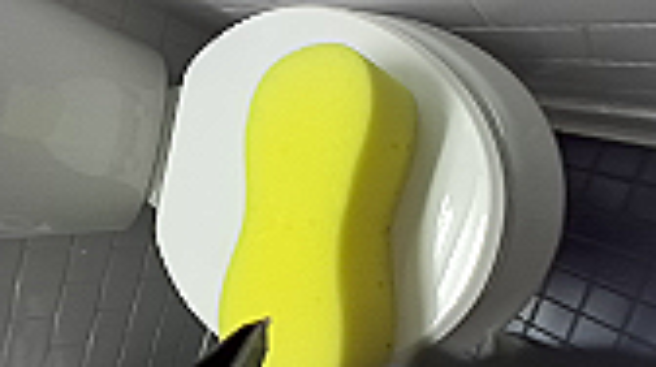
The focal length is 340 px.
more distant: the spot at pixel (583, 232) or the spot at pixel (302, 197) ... The spot at pixel (583, 232).
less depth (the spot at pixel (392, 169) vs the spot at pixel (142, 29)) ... The spot at pixel (392, 169).
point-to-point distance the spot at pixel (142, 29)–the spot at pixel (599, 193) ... 83.4 cm.
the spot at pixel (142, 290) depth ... 86.0 cm.
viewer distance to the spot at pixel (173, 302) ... 93.1 cm.
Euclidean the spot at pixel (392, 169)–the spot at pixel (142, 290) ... 85.6 cm.
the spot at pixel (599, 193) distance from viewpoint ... 50.2 cm.
